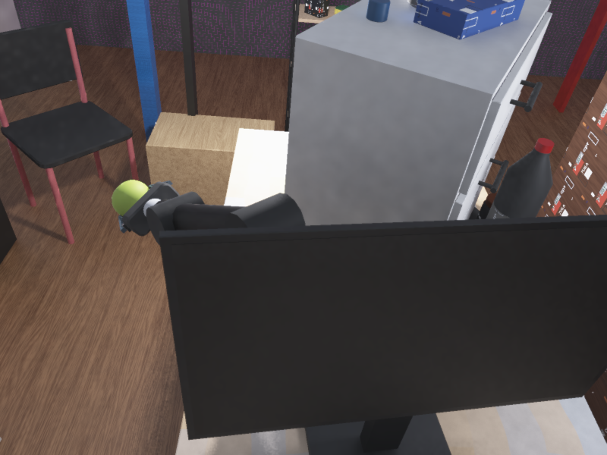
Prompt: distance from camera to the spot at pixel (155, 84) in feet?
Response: 8.2 ft

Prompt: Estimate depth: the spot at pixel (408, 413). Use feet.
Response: 2.2 ft

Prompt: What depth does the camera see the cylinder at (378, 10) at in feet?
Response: 2.5 ft

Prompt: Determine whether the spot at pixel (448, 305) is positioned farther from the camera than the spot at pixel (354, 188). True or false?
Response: false

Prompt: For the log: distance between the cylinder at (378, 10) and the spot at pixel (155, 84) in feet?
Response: 6.5 ft

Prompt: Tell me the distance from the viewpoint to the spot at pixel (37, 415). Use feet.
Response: 5.5 ft

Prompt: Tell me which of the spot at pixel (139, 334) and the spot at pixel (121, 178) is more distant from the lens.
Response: the spot at pixel (121, 178)

